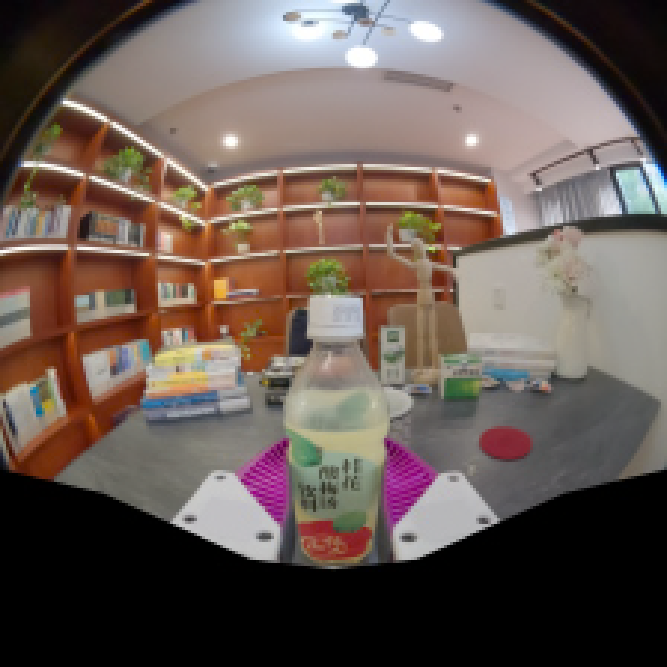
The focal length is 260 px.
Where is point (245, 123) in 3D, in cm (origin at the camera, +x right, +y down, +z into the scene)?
(-75.5, -176.0, 154.4)

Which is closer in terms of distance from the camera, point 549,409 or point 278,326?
point 549,409

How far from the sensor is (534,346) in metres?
0.482

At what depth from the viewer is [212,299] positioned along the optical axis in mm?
2582

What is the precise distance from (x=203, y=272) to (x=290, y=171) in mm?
1413

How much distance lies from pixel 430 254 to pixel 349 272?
2.882 feet

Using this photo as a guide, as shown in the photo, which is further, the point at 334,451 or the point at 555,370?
the point at 555,370

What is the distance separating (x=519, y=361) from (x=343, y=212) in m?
2.380

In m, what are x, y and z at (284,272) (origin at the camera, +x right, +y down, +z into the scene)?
(-0.497, -0.583, 2.470)

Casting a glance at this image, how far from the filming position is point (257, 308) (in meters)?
2.717

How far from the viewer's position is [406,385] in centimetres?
55.8

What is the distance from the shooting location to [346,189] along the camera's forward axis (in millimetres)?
2428

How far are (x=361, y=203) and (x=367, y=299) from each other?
3.132ft

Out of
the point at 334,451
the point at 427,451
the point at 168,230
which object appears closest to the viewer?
the point at 334,451

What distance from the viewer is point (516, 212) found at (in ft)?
7.391

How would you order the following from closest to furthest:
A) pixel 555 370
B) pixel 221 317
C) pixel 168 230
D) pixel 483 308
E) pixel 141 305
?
pixel 555 370, pixel 483 308, pixel 141 305, pixel 168 230, pixel 221 317

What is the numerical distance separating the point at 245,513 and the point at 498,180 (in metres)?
3.443

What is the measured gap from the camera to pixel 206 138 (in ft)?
5.257

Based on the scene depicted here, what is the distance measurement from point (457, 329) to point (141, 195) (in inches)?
87.72

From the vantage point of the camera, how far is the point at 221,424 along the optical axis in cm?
41.7

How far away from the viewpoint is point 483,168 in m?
2.221

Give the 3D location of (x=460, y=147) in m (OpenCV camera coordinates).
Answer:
(1.285, -1.900, 1.912)

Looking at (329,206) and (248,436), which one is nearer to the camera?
(248,436)
